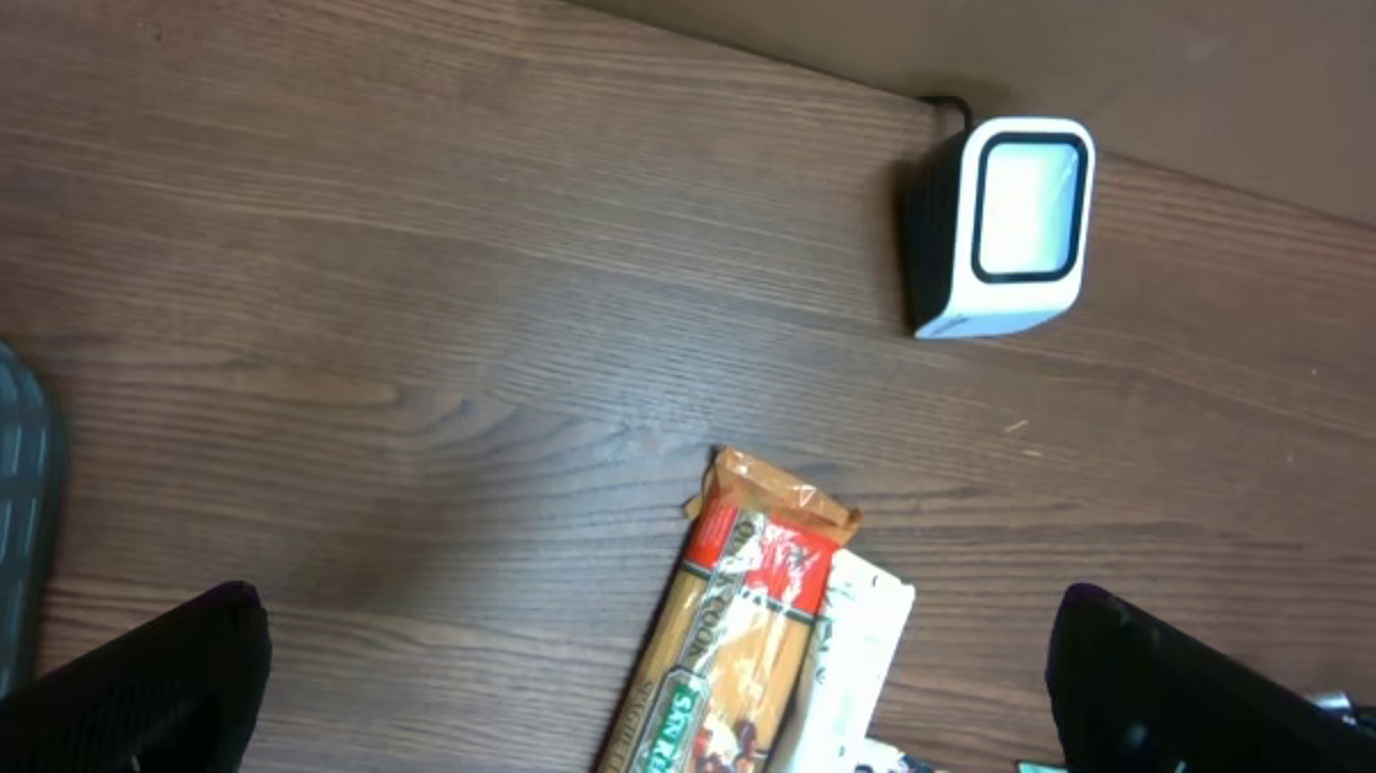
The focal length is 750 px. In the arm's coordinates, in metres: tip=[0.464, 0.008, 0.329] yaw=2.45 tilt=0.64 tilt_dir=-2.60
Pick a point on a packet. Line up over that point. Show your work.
Packet: pixel (714, 682)
Spot straight below the gripper: (504, 509)
Offset right in the picture: about 0.114 m
Offset up in the picture: about -0.092 m
Picture right, in the arm's axes = (cos(yaw), sin(yaw)) = (cos(2.45), sin(2.45)) = (-0.770, 0.638)
Picture up, in the arm's axes = (-sin(yaw), cos(yaw)) = (-0.638, -0.770)
Move = offset right * picture right + offset up * picture up = 0.114 * (-0.770, 0.638) + (-0.092) * (-0.638, -0.770) = (-0.029, 0.144) m
New position = tip + move = (0.464, 0.008) + (-0.029, 0.144) = (0.435, 0.152) m
Length of the move = sqrt((-0.029)^2 + 0.144^2) = 0.147 m
Lined up before the move (within 0.02 m)? 0.147 >= 0.02, so no
